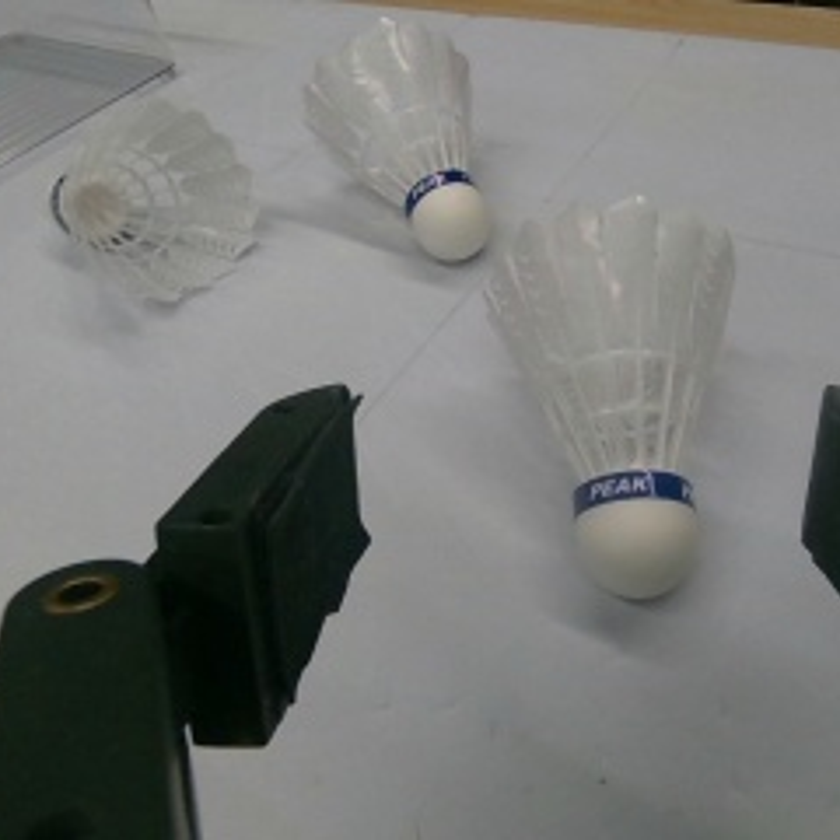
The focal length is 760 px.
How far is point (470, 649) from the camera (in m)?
0.162
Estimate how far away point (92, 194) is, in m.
0.250
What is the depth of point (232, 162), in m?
0.266
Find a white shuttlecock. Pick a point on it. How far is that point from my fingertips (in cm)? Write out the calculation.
Where the fingertips would meet: pixel (583, 464), depth ≈ 11.2 cm
White shuttlecock: pixel (386, 96), depth ≈ 25.0 cm
Ahead = object depth − fingertip depth = 25.0 − 11.2 = 13.8 cm
Right of the fingertips ≈ -5.4 cm
Down from the fingertips ≈ -11.3 cm
Distance = √(ahead² + right² + down²) = √(13.8² + (-5.4)² + (-11.3)²) = 18.6 cm
